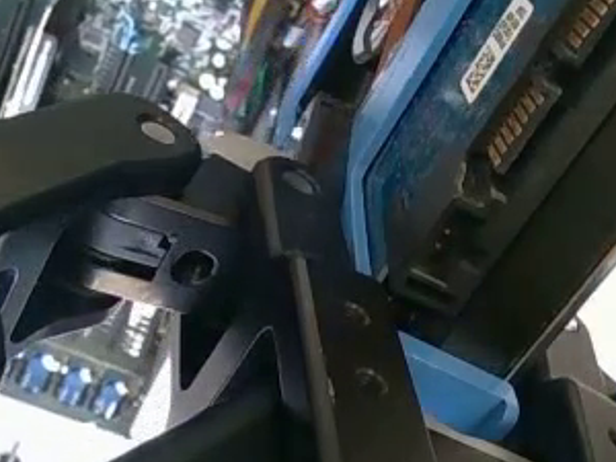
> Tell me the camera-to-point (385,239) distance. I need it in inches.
4 inches
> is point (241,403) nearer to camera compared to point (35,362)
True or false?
True
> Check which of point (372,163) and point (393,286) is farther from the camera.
Point (372,163)
